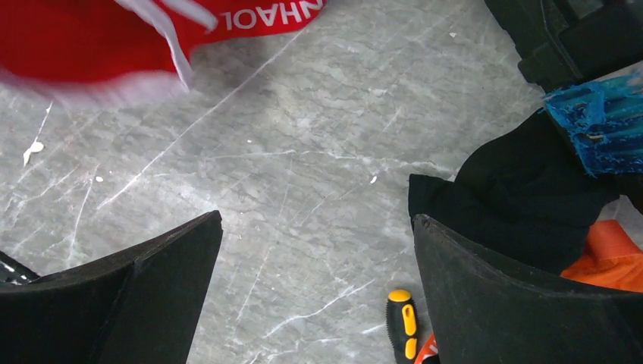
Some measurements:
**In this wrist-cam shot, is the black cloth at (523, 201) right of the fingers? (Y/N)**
Y.

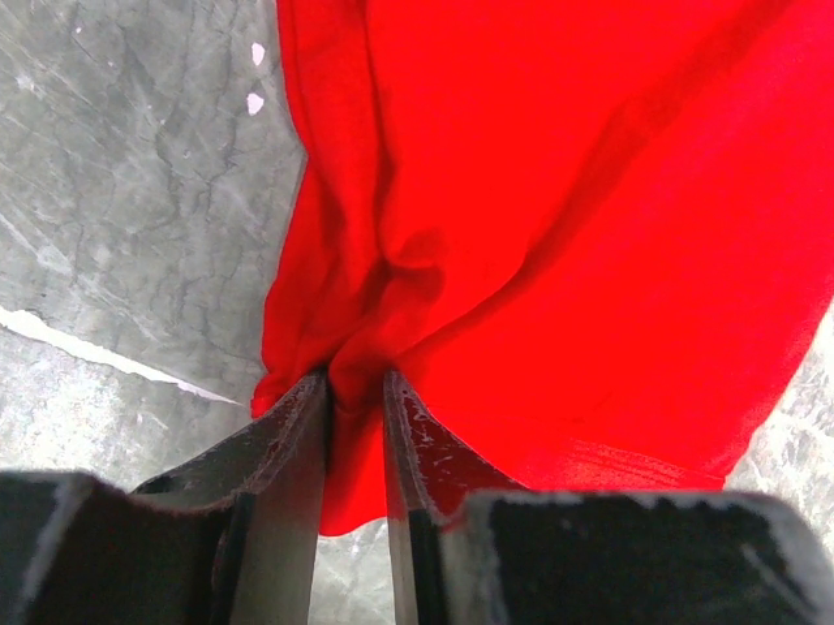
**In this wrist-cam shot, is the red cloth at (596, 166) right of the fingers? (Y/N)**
Y.

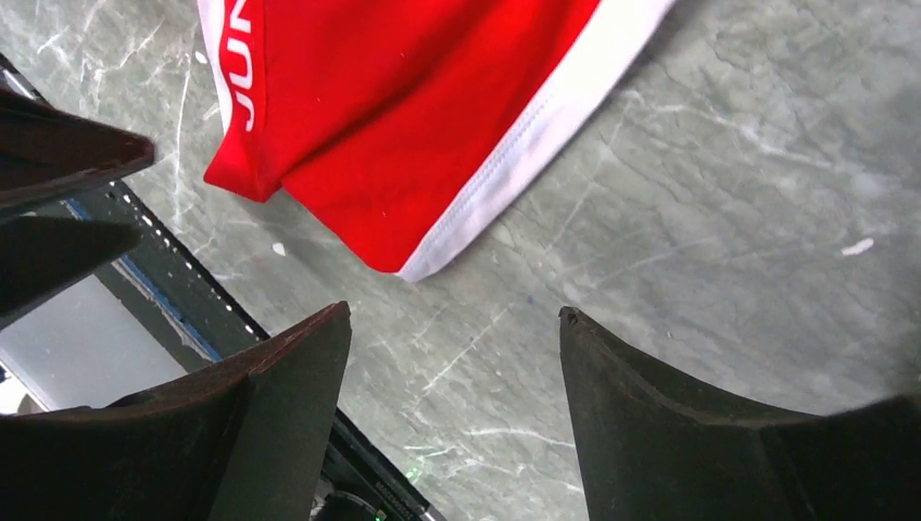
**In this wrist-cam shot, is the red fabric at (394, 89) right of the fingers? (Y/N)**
N.

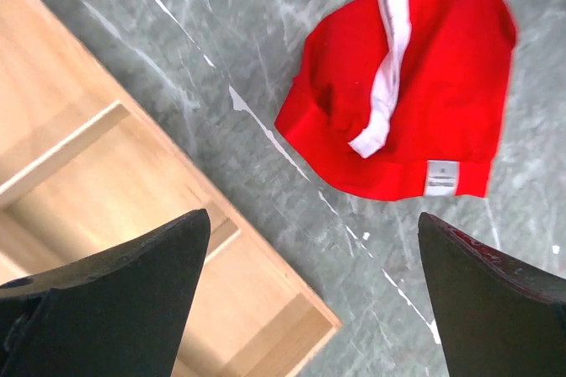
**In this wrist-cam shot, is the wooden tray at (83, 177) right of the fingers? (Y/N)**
N.

